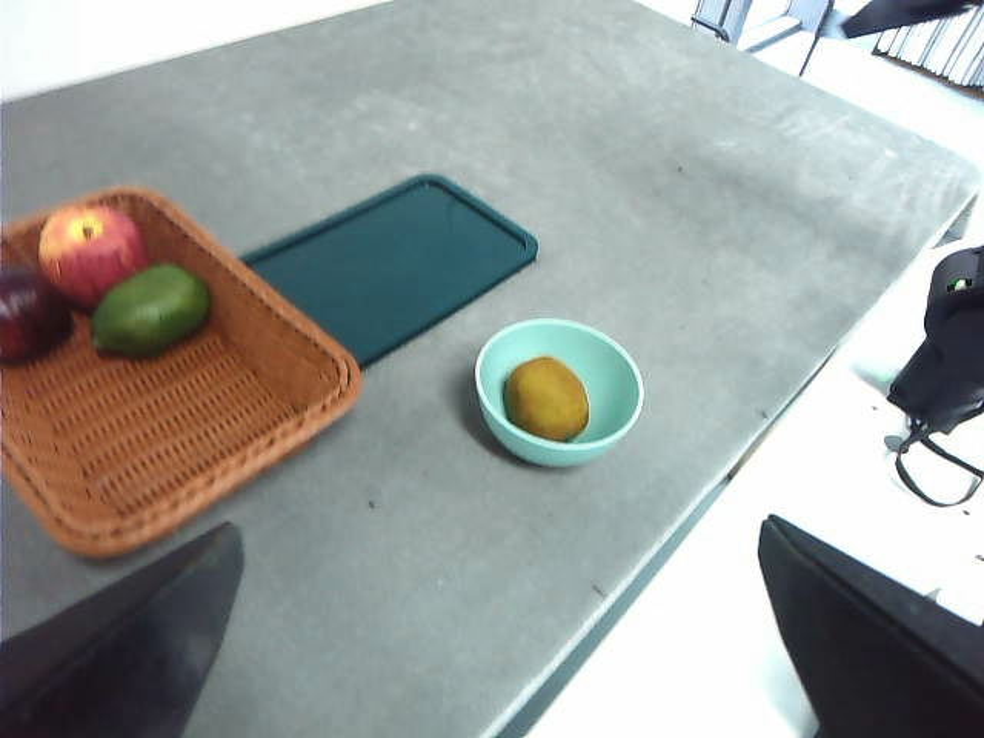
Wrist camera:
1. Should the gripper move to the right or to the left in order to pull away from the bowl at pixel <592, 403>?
Left
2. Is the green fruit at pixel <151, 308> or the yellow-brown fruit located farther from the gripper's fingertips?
The green fruit
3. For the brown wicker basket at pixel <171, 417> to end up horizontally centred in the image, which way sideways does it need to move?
Right
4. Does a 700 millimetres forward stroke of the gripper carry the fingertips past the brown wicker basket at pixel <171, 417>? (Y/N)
Y
